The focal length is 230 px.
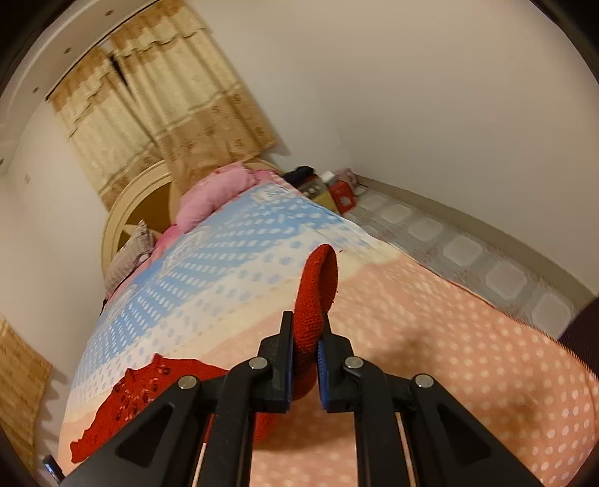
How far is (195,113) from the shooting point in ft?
4.428

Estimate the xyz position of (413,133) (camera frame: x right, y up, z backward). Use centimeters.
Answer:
(62.8, 69.3, -103.6)

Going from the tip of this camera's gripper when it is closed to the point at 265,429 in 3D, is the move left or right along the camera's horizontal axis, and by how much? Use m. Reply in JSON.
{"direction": "left", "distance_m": 0.046}

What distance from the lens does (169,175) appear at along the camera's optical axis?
1.507m

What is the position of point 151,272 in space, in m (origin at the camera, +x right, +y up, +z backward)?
(-0.830, -0.084, -1.076)

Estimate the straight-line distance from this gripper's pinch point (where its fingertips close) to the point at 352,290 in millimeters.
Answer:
272

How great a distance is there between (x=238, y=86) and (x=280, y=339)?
6.284 feet

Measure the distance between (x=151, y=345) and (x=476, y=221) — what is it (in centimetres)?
151.5

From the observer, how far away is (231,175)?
1.297m

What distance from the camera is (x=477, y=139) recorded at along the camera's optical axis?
68.0cm

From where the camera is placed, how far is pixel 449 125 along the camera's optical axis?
777mm

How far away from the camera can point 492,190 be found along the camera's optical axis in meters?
0.756

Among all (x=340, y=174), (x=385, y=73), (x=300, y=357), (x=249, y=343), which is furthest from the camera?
(x=340, y=174)

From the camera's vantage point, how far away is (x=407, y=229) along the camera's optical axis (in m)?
1.340

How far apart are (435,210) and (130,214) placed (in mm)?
2306

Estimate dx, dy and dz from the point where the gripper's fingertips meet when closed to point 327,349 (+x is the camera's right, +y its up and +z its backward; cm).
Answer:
(0.9, 0.0, 4.3)

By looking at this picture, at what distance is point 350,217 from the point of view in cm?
174.6

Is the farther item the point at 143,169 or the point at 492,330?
the point at 143,169

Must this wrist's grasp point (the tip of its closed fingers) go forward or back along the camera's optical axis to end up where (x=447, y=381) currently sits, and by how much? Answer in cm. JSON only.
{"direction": "forward", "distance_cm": 6.5}

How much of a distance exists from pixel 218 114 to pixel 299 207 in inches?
50.34

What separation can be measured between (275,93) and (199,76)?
642 millimetres

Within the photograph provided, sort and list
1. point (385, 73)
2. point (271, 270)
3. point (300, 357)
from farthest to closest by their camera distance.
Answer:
point (385, 73)
point (271, 270)
point (300, 357)

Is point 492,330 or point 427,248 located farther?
point 427,248

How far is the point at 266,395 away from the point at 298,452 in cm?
22.4

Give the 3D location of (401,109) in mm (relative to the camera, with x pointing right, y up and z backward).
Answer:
(553, 821, -993)

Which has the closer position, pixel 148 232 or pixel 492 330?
pixel 492 330

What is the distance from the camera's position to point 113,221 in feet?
4.876
